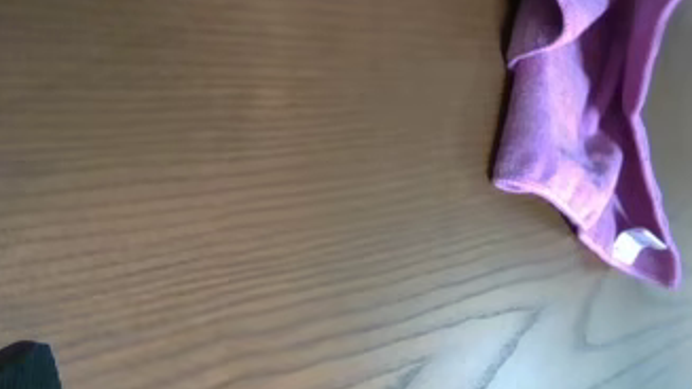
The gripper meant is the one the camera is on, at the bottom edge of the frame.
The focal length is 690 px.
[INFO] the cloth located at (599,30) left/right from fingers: 14 centimetres to the right
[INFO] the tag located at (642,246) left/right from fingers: 18 centimetres to the right
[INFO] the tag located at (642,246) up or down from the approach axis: down
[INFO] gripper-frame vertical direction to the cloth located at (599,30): down
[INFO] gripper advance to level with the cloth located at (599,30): 34 centimetres
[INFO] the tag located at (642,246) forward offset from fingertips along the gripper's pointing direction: 31 centimetres
